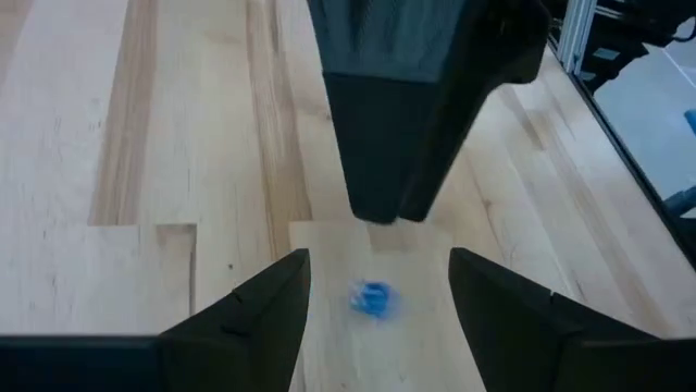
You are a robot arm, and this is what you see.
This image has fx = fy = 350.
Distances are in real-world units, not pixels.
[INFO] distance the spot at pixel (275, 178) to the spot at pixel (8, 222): 11.1 cm.
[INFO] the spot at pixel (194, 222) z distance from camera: 16.5 cm.
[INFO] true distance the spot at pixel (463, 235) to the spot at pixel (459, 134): 10.9 cm.
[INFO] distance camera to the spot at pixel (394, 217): 8.7 cm.
